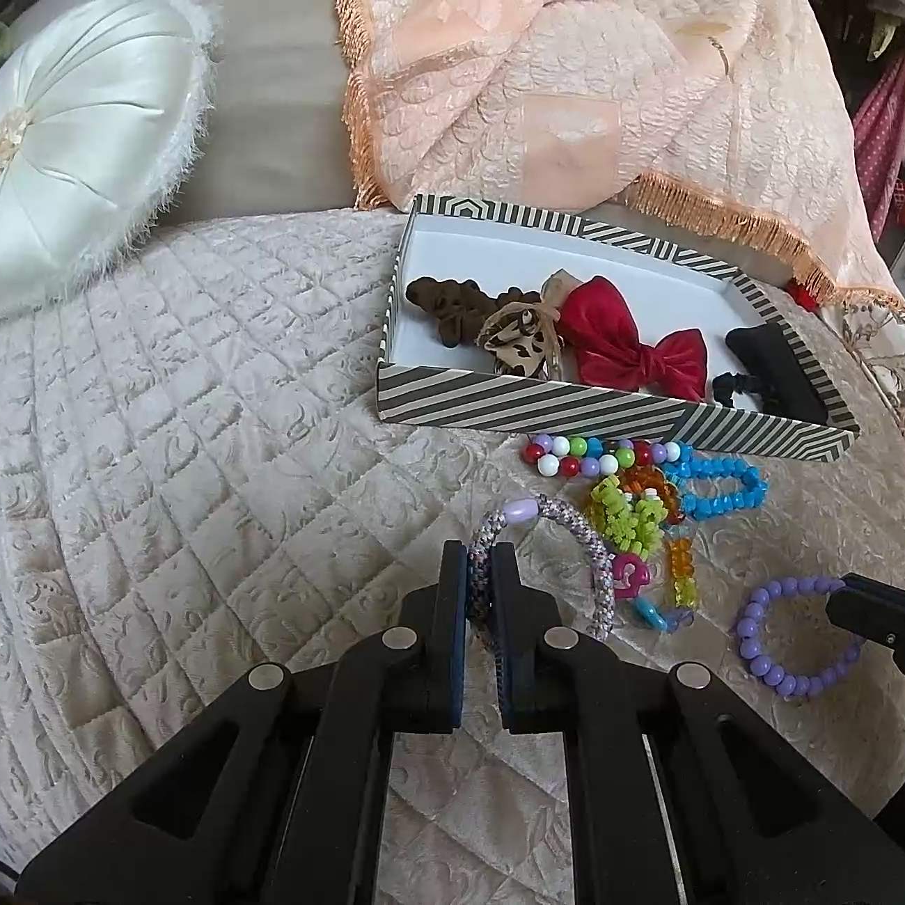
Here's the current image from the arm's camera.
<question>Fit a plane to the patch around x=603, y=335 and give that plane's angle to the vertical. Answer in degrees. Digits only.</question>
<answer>49</answer>
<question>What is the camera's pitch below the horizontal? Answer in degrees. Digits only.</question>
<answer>50</answer>
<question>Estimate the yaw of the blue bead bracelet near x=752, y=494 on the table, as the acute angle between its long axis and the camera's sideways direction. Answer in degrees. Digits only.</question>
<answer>10</answer>
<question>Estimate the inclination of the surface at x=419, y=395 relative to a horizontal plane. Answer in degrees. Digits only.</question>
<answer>89</answer>
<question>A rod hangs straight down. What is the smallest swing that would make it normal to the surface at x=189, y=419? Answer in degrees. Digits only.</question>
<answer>0</answer>
